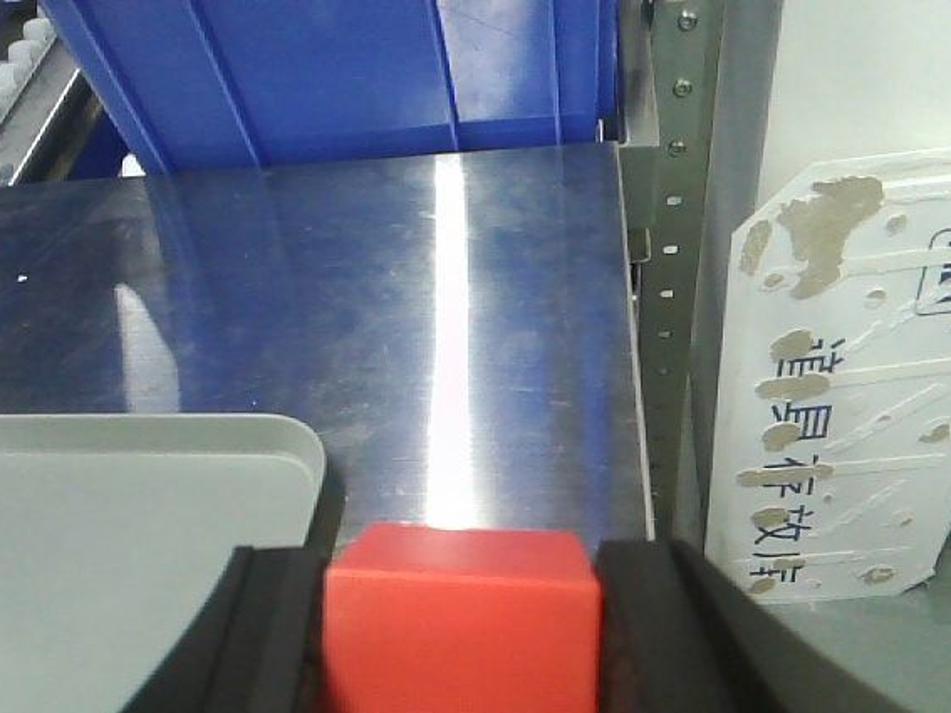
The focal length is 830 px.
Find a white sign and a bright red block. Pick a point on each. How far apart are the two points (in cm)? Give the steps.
White sign: pixel (862, 371), depth: about 86.1 cm
Bright red block: pixel (462, 655), depth: about 9.5 cm
Difference in the image plane: about 41.5 cm
Depth difference = 86.1 - 9.5 = 76.6 cm
Total distance = sqrt(difference in the image plane^2 + depth difference^2) = sqrt(41.5^2 + 76.6^2) = 87.1 cm
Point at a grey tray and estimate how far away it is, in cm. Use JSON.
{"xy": [89, 536], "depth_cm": 34.2}
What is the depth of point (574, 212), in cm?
45.6
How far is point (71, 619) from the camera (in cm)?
31.6
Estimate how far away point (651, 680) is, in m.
0.087
